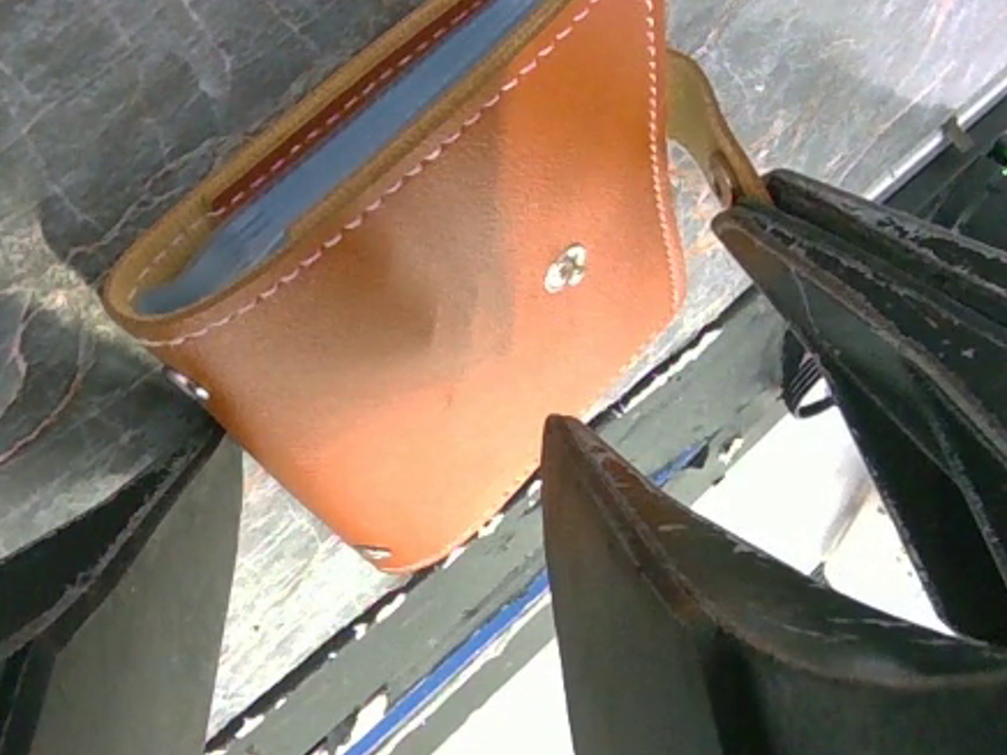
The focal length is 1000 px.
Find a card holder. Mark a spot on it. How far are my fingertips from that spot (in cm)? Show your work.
Where the fingertips would meet: at (381, 433), depth ≈ 14.9 cm
Card holder: at (403, 292), depth ≈ 12.8 cm
Ahead = object depth - fingertip depth = 12.8 - 14.9 = -2.1 cm
Right of the fingertips ≈ 0.3 cm
Down from the fingertips ≈ -2.1 cm
Straight-line distance = √(ahead² + right² + down²) = √((-2.1)² + 0.3² + (-2.1)²) = 3.0 cm
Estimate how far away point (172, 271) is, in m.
0.114
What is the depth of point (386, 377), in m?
0.139
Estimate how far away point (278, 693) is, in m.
0.223
